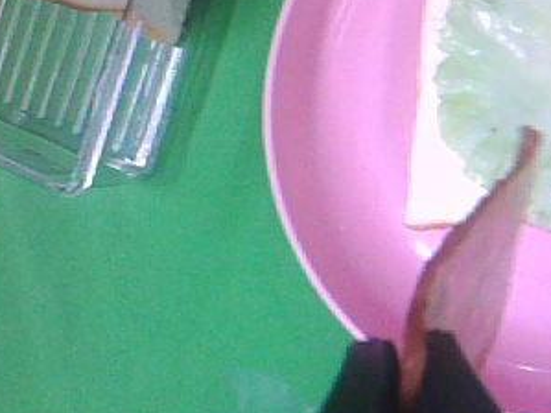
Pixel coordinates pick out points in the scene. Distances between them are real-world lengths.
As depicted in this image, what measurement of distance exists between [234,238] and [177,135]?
5.3cm

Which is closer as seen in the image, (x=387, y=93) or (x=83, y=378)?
(x=387, y=93)

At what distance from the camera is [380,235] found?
0.34 m

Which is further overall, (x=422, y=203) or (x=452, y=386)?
(x=422, y=203)

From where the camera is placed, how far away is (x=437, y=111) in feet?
1.02

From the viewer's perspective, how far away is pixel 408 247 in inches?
13.25

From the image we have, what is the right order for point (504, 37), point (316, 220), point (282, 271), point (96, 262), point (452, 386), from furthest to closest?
1. point (96, 262)
2. point (282, 271)
3. point (316, 220)
4. point (504, 37)
5. point (452, 386)

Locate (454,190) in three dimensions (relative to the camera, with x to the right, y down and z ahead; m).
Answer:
(0.061, -0.005, 0.310)

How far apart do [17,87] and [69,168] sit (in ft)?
0.23

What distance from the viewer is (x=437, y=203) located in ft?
1.03

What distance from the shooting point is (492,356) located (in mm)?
318

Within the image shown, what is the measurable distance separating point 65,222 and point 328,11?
16.2 centimetres

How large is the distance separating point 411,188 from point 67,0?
135mm

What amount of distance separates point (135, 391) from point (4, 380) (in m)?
0.07

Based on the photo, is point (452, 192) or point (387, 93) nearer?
point (452, 192)

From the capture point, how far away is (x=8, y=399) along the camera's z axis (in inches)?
17.43

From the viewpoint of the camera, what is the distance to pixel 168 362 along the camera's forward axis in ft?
1.31

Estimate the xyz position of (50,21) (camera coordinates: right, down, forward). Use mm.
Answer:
(-103, -86, 441)

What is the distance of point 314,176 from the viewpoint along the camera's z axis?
34.4 centimetres

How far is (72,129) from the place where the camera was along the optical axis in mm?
431

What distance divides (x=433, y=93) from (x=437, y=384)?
0.737ft

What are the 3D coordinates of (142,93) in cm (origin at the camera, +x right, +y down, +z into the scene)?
(-5.6, -4.9, 40.4)

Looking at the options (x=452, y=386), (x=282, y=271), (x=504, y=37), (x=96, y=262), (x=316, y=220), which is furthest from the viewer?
(x=96, y=262)
